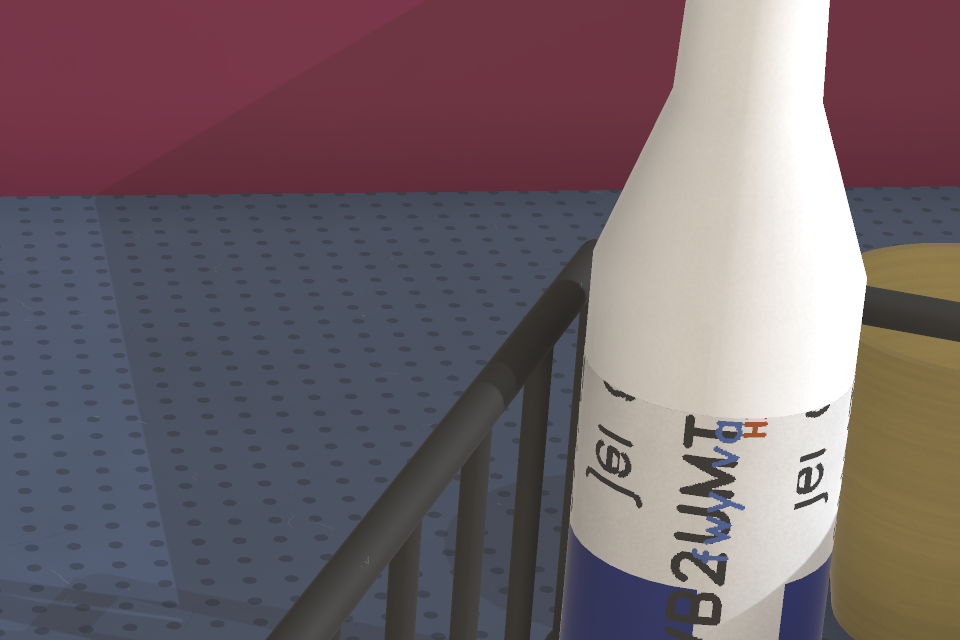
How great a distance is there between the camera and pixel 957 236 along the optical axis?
3.424 feet

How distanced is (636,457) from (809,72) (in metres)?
0.09

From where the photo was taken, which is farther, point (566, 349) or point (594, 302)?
point (566, 349)

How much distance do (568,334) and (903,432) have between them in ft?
0.76

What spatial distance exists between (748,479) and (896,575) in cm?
13.5

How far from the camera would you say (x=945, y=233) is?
104.6cm

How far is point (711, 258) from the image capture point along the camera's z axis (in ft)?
2.00

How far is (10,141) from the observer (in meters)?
1.01

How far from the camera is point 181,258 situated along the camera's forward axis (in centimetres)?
97.8

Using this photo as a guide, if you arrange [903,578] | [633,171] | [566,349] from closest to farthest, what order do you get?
[633,171] < [903,578] < [566,349]

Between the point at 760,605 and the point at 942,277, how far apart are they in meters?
0.18

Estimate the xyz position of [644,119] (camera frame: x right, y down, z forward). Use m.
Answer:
(0.060, -0.073, 1.055)

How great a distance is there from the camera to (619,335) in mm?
624

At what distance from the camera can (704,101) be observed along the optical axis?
1.997 ft

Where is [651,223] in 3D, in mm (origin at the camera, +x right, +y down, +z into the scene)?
(36, -20, 616)

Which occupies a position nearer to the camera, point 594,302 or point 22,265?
point 594,302

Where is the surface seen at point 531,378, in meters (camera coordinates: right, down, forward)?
(0.012, 0.013, 0.662)

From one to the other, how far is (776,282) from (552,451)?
0.26 meters

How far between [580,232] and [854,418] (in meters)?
0.30

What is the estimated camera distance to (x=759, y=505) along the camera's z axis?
62.7 centimetres

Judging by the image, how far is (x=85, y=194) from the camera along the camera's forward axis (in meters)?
1.02

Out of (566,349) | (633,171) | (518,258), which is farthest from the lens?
(518,258)
